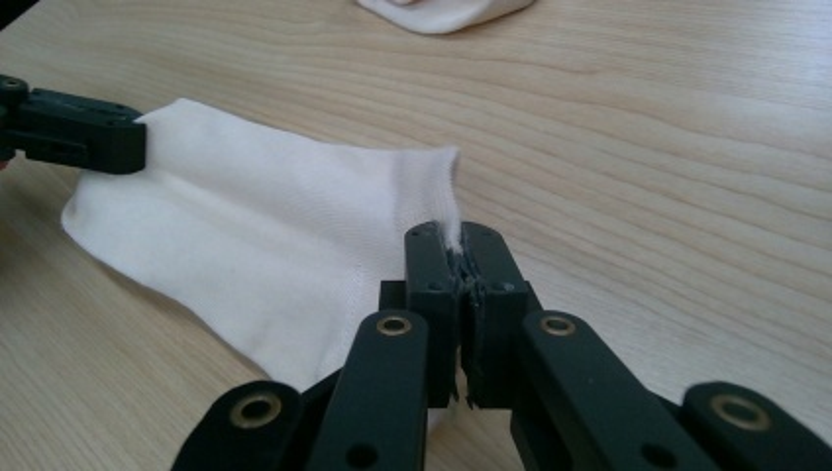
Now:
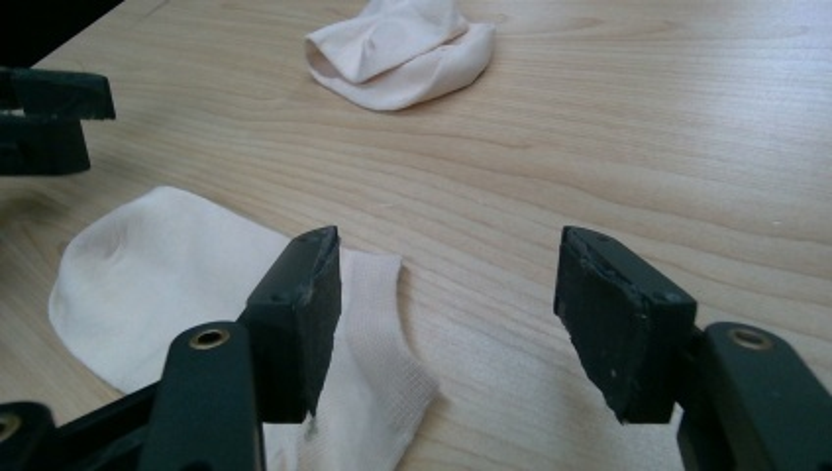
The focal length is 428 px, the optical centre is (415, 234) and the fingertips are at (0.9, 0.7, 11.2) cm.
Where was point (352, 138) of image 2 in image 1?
[398, 63]
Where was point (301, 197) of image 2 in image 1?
[346, 123]
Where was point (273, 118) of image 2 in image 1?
[312, 42]
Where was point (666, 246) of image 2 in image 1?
[751, 177]
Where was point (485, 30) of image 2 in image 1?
out of view
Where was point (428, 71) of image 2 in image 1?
out of view
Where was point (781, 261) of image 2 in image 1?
out of view
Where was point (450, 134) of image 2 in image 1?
[507, 59]
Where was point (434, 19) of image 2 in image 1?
out of view
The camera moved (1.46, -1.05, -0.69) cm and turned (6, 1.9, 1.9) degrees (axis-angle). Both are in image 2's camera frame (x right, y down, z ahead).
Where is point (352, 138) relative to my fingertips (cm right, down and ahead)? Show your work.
In image 1: (398, 63)
Lens distortion: small
Without the rotation = (398, 63) rotated by (-6, -1.9, -1.9) degrees = (380, 114)
Parallax in x = 380 - 352 = 28 px
Pixels from centre = 380 - 415 = -35 px
Depth = (focal length × move right - pixels from centre × move ahead) / parallax = (428 × 1.46 - (-35) × (-0.69)) / 28 = (624.88 - 24.15) / 28 = 600.73 / 28 = 21.5 cm
Right of the camera = (x - centre x) × depth / focal length = (352 - 415) × 21.5 / 428 = -3.2 cm
Down from the camera = (y - centre y) × depth / focal length = (138 - 234) × 21.5 / 428 = -4.8 cm
From the fingertips = (right, down, depth) - fingertips = (-3.2, -4.8, 21.5) - (0.9, 0.7, 11.2) = (-4.1, -5.5, 10.3) cm
Between the fingers? no
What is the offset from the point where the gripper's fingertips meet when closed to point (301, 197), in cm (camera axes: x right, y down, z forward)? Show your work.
In image 1: (346, 123)
Lens distortion: small
Without the rotation = (346, 123) rotated by (-6, -1.9, -1.9) degrees = (330, 172)
Parallax in x = 330 - 301 = 29 px
Pixels from centre = 330 - 415 = -85 px
Depth = (focal length × move right - pixels from centre × move ahead) / parallax = (428 × 1.46 - (-85) × (-0.69)) / 29 = (624.88 - 58.65) / 29 = 566.23 / 29 = 19.5 cm
Right of the camera = (x - centre x) × depth / focal length = (301 - 415) × 19.5 / 428 = -5.2 cm
Down from the camera = (y - centre y) × depth / focal length = (197 - 234) × 19.5 / 428 = -1.7 cm
From the fingertips = (right, down, depth) - fingertips = (-5.2, -1.7, 19.5) - (0.9, 0.7, 11.2) = (-6.1, -2.4, 8.3) cm
Between the fingers? no
